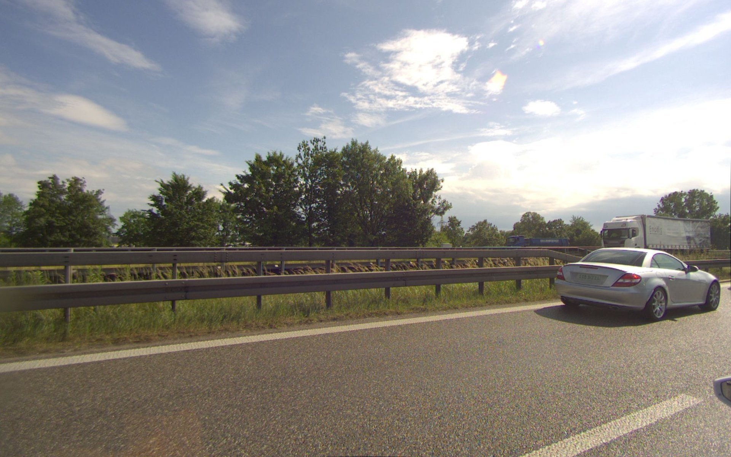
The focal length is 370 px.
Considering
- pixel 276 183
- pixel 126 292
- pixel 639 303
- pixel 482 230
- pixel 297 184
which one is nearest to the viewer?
pixel 126 292

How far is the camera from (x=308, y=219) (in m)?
34.0

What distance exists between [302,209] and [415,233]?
11215mm

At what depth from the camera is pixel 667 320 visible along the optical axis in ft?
21.8

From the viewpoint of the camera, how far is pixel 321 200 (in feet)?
104

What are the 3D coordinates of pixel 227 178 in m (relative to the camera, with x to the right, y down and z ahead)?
(-11.48, -4.12, 30.64)

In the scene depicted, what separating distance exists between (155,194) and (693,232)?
179 feet

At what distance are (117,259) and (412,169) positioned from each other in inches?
1384

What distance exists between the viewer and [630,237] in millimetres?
34017

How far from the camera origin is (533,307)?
7842 millimetres

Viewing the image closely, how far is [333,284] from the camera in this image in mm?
6852

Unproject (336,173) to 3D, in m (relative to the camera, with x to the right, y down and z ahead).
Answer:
(-2.69, -4.67, 31.64)

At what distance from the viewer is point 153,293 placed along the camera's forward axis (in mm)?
5461

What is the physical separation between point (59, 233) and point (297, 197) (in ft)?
70.8

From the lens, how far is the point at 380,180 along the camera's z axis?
33103 millimetres

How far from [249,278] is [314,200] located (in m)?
26.1

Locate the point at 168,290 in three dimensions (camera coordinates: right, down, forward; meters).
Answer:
(-2.99, 0.85, 5.60)

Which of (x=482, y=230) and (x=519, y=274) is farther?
(x=482, y=230)

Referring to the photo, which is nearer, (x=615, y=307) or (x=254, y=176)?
(x=615, y=307)

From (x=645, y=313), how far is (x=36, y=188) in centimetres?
4253

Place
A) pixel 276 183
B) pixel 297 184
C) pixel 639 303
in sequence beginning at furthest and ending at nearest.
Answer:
pixel 297 184 → pixel 276 183 → pixel 639 303

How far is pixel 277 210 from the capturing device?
2909cm

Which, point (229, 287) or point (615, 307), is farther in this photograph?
point (615, 307)
